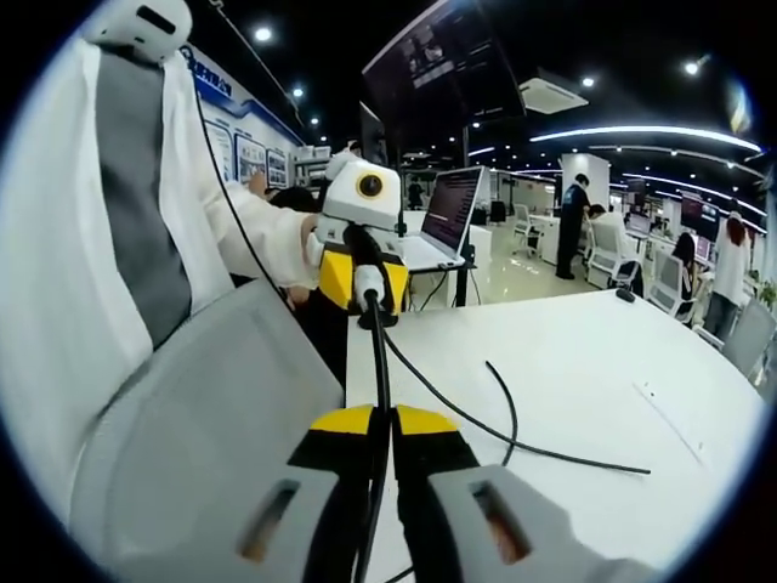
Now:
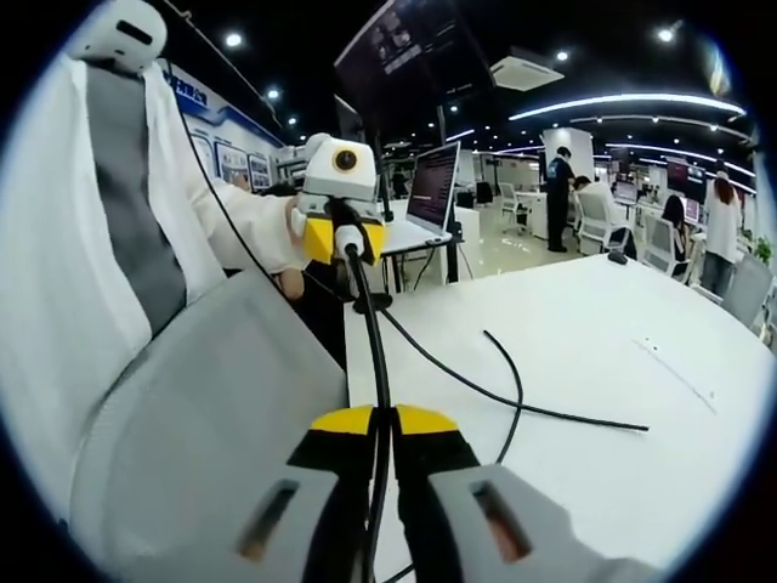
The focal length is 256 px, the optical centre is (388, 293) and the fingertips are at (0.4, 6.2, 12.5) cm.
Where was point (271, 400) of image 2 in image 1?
[270, 414]
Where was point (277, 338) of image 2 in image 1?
[281, 352]
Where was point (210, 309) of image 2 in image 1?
[215, 319]
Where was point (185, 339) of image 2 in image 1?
[188, 350]
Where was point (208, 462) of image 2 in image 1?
[206, 472]
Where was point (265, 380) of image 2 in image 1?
[266, 394]
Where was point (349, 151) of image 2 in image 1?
[375, 176]
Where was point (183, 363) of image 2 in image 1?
[185, 376]
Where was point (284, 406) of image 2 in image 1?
[283, 420]
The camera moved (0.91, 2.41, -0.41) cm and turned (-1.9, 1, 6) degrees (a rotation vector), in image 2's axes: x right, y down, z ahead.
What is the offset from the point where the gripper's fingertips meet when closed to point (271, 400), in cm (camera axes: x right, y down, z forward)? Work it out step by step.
In image 1: (270, 414)
Lens distortion: too large to triangulate
Estimated depth: about 25.4 cm
Right of the camera: about -13.5 cm
Down from the camera: about 12.3 cm
Offset = (right, down, depth) - fingertips = (-13.5, 12.3, 25.4) - (0.4, 6.2, 12.5) = (-13.9, 6.1, 12.9) cm
Is that point where the fingertips would close? no
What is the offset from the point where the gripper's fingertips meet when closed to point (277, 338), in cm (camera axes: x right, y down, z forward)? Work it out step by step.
In image 1: (281, 352)
Lens distortion: too large to triangulate
Estimated depth: about 32.4 cm
Right of the camera: about -15.3 cm
Down from the camera: about 6.2 cm
Offset = (right, down, depth) - fingertips = (-15.3, 6.2, 32.4) - (0.4, 6.2, 12.5) = (-15.7, 0.0, 19.9) cm
Is that point where the fingertips would close? no
